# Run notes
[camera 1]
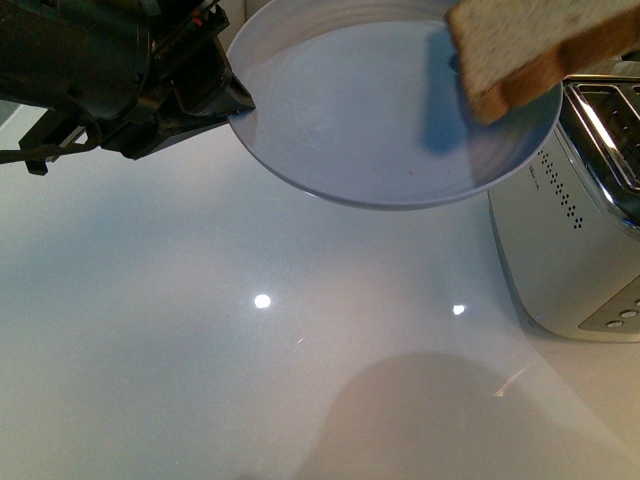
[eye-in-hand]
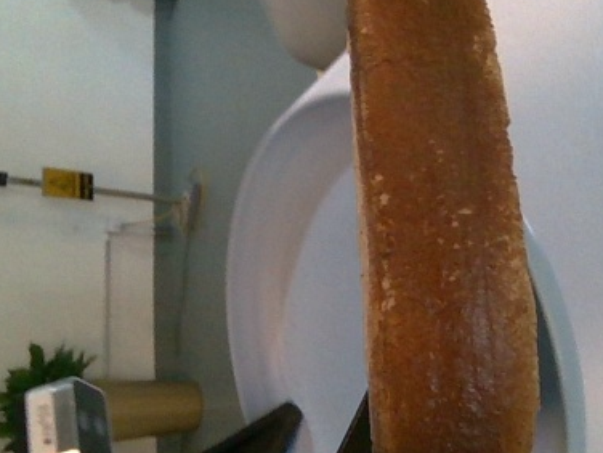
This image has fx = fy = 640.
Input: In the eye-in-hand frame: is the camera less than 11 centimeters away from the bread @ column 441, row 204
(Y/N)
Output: Y
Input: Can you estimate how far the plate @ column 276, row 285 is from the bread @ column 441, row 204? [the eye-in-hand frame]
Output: 24.7 centimeters
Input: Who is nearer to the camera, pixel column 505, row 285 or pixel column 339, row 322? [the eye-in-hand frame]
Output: Pixel column 505, row 285
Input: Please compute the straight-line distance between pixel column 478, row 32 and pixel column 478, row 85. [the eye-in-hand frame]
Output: 0.9 centimeters
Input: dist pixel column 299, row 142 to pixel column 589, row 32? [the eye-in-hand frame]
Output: 34.2 centimeters
